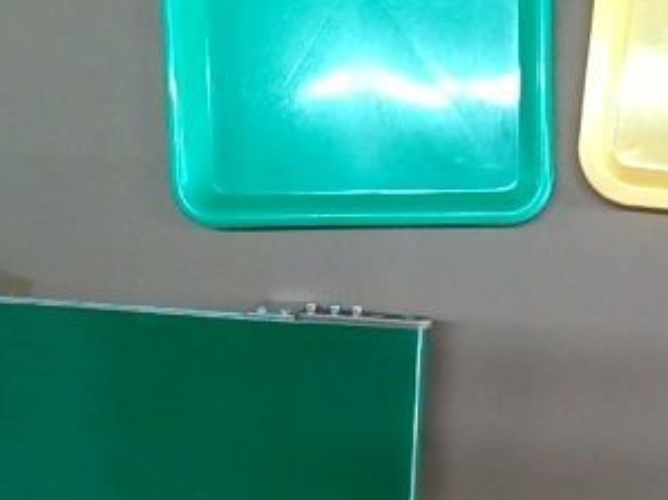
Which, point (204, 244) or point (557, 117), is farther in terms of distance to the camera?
point (204, 244)

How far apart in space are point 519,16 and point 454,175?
0.11m

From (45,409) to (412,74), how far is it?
1.057ft

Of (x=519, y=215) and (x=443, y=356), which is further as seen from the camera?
(x=443, y=356)

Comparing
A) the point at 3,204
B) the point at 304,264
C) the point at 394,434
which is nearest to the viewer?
the point at 394,434

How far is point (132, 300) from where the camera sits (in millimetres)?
641

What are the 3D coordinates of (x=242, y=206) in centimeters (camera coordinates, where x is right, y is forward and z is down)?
(-6.0, 60.4, -2.9)

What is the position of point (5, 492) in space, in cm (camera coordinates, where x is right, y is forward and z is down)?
(-21.1, 58.7, 15.8)

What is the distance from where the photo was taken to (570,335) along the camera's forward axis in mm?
577

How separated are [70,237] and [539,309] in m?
0.34

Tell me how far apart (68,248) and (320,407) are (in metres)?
0.23

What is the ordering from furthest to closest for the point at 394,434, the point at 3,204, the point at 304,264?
the point at 3,204 > the point at 304,264 > the point at 394,434

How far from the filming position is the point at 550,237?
575 millimetres

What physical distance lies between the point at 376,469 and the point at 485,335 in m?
0.12

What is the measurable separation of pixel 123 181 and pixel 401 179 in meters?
0.20

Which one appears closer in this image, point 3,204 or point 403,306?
point 403,306

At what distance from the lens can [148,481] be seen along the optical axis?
56.7cm

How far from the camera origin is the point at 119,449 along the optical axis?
22.44 inches

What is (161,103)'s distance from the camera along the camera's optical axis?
0.63 meters

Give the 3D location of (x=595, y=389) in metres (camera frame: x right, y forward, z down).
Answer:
(0.180, 0.575, 0.096)

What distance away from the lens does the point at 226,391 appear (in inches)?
21.82

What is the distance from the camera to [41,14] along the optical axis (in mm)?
639

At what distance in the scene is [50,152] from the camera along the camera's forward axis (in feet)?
2.12
